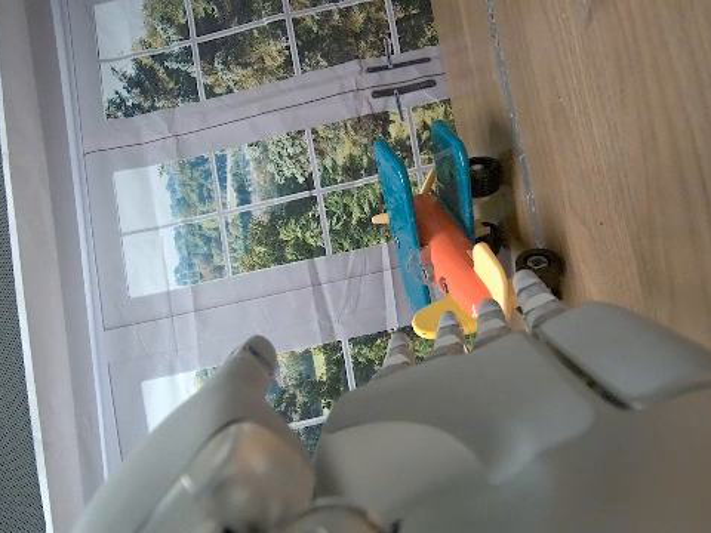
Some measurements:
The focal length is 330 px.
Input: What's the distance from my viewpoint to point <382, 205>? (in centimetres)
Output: 63.5
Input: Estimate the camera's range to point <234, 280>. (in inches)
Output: 26.0
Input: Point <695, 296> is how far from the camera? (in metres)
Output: 0.160
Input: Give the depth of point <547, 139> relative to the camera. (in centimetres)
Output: 28.8
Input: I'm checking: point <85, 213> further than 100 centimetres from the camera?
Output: No.
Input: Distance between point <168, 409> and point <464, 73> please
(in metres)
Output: 0.758
